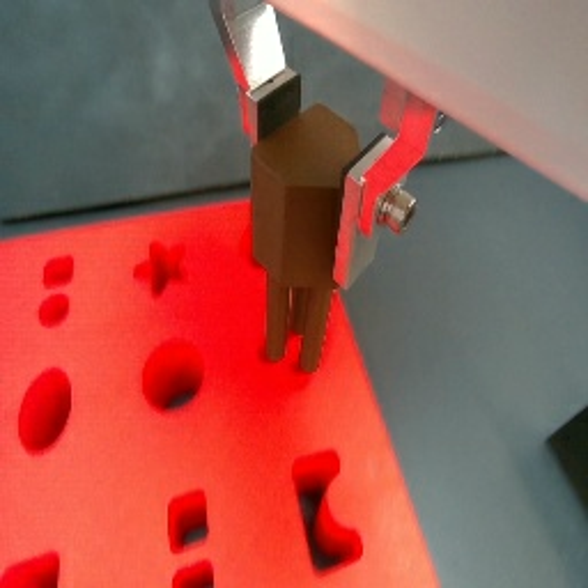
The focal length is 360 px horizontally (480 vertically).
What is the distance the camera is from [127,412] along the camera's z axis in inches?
7.75

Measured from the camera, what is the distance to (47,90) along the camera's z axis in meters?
0.313

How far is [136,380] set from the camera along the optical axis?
0.206 metres

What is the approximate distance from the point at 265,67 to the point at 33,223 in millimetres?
299

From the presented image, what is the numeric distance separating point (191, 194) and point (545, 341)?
33.7 cm

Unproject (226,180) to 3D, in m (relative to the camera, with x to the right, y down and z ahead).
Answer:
(-0.061, -0.087, 0.358)

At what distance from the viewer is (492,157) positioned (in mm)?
434

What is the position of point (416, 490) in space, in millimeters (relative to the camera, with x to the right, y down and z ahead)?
(86, 97, 238)

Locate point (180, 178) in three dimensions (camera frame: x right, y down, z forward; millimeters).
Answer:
(-104, -86, 348)

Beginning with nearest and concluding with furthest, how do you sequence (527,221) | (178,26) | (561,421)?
(561,421) < (178,26) < (527,221)

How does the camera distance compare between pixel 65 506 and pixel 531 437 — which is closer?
pixel 65 506

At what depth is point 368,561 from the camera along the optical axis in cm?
17.1

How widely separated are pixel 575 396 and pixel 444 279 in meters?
0.120

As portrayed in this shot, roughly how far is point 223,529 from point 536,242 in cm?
36.7

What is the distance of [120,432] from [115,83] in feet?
0.819

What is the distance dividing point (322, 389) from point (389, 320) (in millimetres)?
115

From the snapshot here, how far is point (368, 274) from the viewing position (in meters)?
0.327

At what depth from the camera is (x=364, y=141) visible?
39.1cm

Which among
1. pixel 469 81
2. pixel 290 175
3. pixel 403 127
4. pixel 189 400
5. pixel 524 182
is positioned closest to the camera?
pixel 469 81

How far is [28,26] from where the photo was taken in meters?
0.303

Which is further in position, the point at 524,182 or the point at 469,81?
the point at 524,182

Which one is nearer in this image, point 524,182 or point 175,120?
point 175,120

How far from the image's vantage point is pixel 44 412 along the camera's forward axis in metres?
0.212
